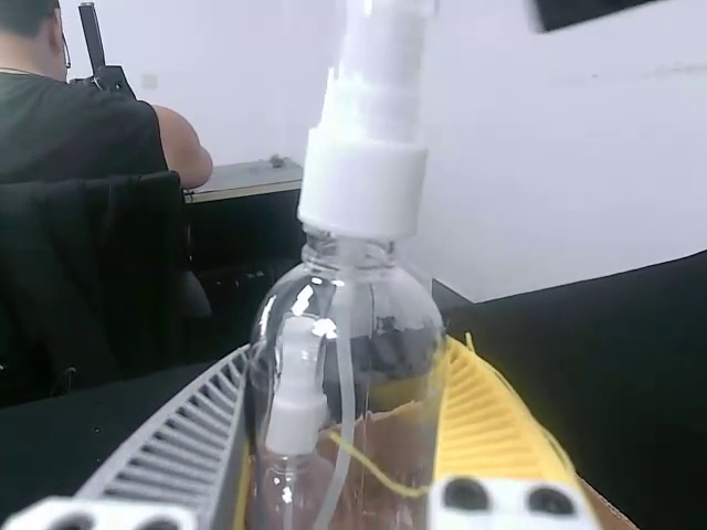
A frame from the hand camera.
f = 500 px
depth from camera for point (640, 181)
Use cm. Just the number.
82.4
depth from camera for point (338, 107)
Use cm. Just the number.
8.7
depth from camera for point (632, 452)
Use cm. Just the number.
34.0
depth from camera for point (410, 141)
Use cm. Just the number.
8.7
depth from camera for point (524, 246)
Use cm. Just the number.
115.7
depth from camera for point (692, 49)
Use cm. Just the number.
70.0
